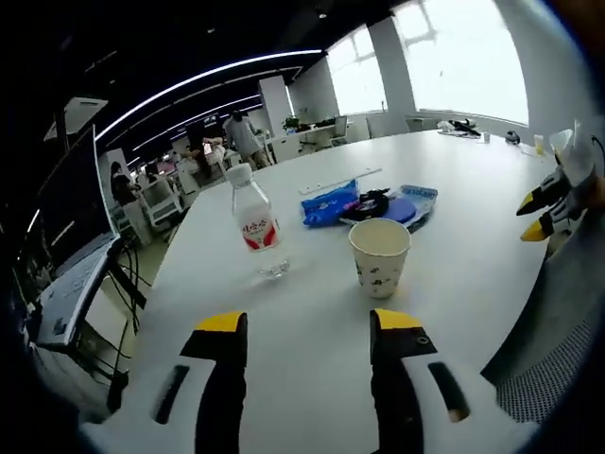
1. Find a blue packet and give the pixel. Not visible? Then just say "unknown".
(329, 204)
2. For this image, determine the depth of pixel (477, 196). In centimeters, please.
36.0cm
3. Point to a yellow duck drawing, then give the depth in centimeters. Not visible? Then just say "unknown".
unknown
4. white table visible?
Yes
